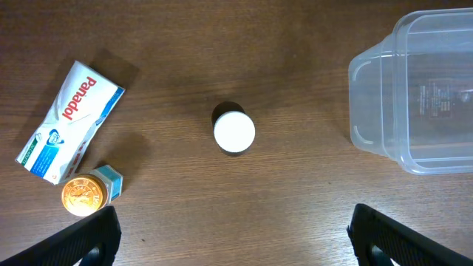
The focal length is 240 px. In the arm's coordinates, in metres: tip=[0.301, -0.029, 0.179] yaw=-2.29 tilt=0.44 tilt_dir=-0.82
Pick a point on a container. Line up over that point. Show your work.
Container: at (434, 117)
Spot straight below the gripper: (229, 158)
Error right in the image ≈ 0.257 m
Error up in the image ≈ 0.054 m
Image right, in the arm's axes = (cos(yaw), sin(yaw)) = (cos(-2.29), sin(-2.29)) = (-0.659, -0.752)
Image up, in the arm's axes = (-sin(yaw), cos(yaw)) = (0.752, -0.659)
Move = error right * image right + error up * image up = 0.257 * (-0.659, -0.752) + 0.054 * (0.752, -0.659) = (-0.129, -0.229) m
Target = tip + move = (0.301, -0.029) + (-0.129, -0.229) = (0.172, -0.258) m
Distance to move = sqrt((-0.129)^2 + (-0.229)^2) = 0.263 m
Lined up already (within 0.02 m)? 0.263 >= 0.02, so no
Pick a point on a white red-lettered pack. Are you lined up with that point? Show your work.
White red-lettered pack: at (87, 97)
Spot straight below the gripper: (229, 158)
Error right in the image ≈ -0.146 m
Error up in the image ≈ 0.066 m
Image right, in the arm's axes = (cos(yaw), sin(yaw)) = (cos(-2.29), sin(-2.29)) = (-0.659, -0.752)
Image up, in the arm's axes = (-sin(yaw), cos(yaw)) = (0.752, -0.659)
Move = error right * image right + error up * image up = -0.146 * (-0.659, -0.752) + 0.066 * (0.752, -0.659) = (0.146, 0.066) m
Target = tip + move = (0.301, -0.029) + (0.146, 0.066) = (0.447, 0.037) m
Distance to move = sqrt(0.146^2 + 0.066^2) = 0.160 m
Lined up (within 0.02 m)? 0.160 >= 0.02, so no
